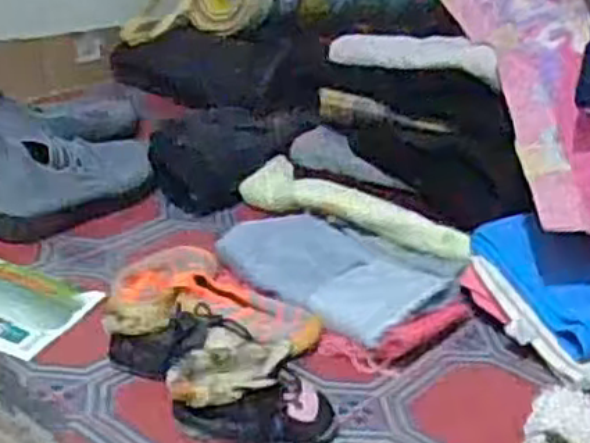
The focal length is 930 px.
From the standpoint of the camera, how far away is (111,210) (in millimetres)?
1020

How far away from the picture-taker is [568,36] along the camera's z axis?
936mm

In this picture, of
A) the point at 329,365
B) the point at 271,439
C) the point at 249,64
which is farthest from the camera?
the point at 249,64

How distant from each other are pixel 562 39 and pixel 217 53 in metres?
0.579

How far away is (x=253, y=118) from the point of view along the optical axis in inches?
45.21

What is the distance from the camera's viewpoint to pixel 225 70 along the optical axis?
1.373 metres

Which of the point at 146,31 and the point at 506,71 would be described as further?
the point at 146,31

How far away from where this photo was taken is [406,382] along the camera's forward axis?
0.795 metres

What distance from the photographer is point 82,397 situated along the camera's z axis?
0.708m

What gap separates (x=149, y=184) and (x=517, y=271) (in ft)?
1.433

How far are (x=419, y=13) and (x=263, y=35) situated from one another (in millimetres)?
368

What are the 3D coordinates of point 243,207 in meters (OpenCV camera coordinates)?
(-0.059, -0.016, 1.054)

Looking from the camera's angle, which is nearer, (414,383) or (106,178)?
(414,383)

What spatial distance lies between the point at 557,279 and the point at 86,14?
2.705 ft

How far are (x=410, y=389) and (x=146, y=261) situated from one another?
26.6 cm

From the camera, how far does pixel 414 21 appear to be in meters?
1.573

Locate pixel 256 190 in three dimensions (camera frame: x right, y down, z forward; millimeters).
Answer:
(-45, -35, 1071)

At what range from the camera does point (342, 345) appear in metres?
0.811

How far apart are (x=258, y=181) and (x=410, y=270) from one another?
0.252 m

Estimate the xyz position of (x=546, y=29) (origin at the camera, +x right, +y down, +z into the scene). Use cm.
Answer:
(25.3, -19.4, 95.8)

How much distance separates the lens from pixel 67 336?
784 millimetres

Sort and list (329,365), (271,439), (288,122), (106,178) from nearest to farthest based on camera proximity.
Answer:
1. (271,439)
2. (329,365)
3. (106,178)
4. (288,122)

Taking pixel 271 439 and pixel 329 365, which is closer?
pixel 271 439
